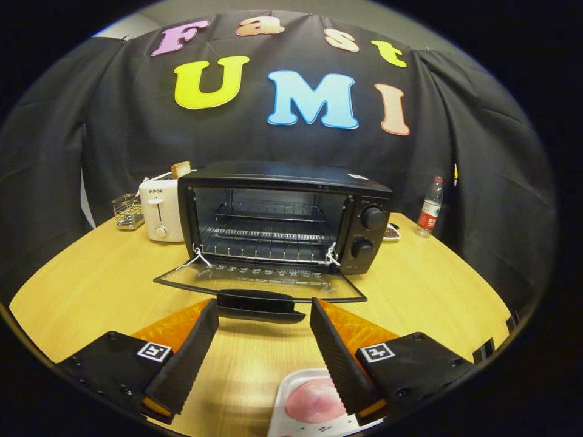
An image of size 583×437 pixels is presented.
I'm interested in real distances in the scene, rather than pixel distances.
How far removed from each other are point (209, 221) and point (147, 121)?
2.115 ft

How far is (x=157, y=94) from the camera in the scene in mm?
483

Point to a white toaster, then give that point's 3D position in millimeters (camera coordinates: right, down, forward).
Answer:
(160, 212), at (-282, -16, 353)

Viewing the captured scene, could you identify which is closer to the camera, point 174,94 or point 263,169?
point 263,169

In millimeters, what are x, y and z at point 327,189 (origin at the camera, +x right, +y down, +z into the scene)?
(51, -48, 274)

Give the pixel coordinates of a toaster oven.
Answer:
(282,212)

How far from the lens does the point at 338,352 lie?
74 mm

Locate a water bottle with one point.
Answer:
[430,207]

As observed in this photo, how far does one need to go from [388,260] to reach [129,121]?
1.08m

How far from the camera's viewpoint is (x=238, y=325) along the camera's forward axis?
0.735 feet

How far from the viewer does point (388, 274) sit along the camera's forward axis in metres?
0.37

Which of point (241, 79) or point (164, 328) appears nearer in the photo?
point (164, 328)

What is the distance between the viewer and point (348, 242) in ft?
1.00

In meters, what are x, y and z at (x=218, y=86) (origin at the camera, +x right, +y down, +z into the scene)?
(-0.256, -0.582, 0.534)

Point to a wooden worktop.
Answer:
(118, 267)

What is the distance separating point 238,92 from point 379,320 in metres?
0.85

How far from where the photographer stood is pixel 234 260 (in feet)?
1.07

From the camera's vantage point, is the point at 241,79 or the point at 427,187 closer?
the point at 241,79

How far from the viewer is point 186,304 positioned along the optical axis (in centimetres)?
23.7

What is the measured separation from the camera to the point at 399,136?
0.68m

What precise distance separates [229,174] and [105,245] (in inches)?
15.95
